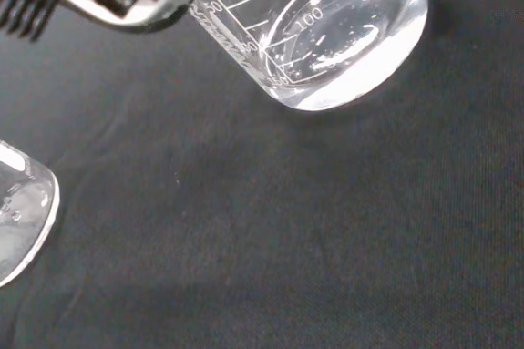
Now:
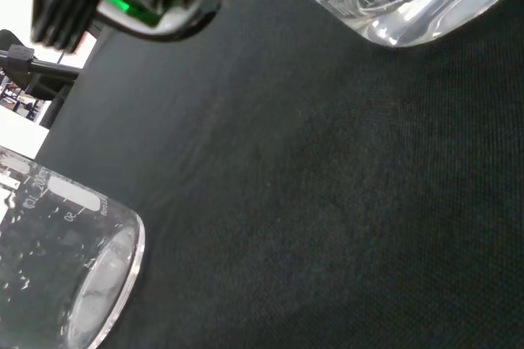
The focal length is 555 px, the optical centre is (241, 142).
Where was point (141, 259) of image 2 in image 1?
[56, 212]
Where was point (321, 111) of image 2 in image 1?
[225, 135]
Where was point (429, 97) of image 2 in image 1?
[300, 157]
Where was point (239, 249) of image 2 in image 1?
[150, 227]
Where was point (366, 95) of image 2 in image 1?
[259, 136]
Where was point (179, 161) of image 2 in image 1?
[93, 130]
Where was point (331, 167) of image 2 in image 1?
[228, 184]
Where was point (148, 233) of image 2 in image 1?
[62, 192]
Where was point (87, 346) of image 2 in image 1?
[2, 279]
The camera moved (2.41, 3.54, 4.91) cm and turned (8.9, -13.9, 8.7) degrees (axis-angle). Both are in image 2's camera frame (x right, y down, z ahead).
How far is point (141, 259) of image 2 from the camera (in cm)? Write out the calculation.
Same point in image 1: (56, 212)
Lens distortion: small
Corrected for the turn = (56, 212) rotated by (-8.9, 13.9, -8.7) degrees = (212, 314)
Shift in x = 212 - 141 = 71 px
Pixels from centre = 212 - 241 = -29 px
Depth = (focal length · move right - pixels from centre · move ahead) / shift = (555 · 2.41 - (-29) · 4.91) / 71 = (1337.55 - (-142.39)) / 71 = 1479.94 / 71 = 20.8 cm
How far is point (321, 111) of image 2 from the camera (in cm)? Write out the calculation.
Same point in image 1: (225, 135)
Lens distortion: small
Corrected for the turn = (225, 135) rotated by (-8.9, 13.9, -8.7) degrees = (368, 215)
Shift in y = 215 - 111 = 104 px
Pixels from centre = 215 - 142 = 73 px
Depth = (focal length · move down - pixels from centre · move ahead) / shift = (555 · 3.54 - 73 · 4.91) / 104 = (1964.7 - 358.43) / 104 = 1606.27 / 104 = 15.4 cm
